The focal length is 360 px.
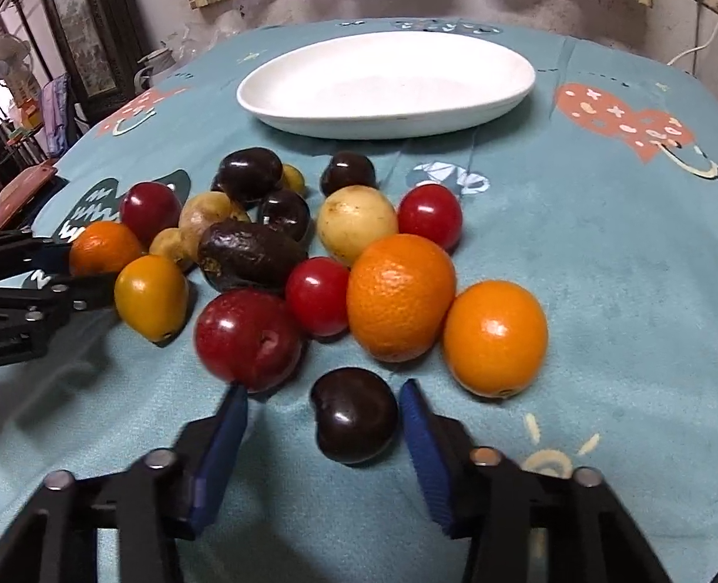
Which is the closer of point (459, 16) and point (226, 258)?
point (226, 258)

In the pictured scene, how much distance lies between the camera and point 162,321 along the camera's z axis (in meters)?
0.144

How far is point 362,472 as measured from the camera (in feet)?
0.359

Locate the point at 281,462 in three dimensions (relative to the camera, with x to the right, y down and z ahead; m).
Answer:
(-0.026, 0.060, 0.114)

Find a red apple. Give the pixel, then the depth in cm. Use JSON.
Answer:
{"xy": [248, 339], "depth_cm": 11.5}

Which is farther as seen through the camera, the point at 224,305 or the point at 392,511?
the point at 224,305

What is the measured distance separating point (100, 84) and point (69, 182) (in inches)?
58.78

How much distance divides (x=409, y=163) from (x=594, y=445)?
0.179 metres

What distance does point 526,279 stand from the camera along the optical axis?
147 millimetres

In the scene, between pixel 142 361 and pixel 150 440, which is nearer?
pixel 150 440

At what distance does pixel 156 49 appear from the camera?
3.909 ft

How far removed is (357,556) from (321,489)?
0.026 m

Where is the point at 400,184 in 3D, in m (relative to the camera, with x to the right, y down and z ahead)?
(0.024, -0.060, 0.198)

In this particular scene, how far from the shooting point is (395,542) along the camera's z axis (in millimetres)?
93

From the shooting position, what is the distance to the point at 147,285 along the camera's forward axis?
0.466 ft

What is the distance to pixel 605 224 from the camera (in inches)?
6.22

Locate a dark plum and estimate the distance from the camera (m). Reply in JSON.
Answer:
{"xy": [354, 415], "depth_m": 0.103}

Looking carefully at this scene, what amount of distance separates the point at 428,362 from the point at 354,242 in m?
0.057

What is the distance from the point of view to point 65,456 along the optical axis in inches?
4.57
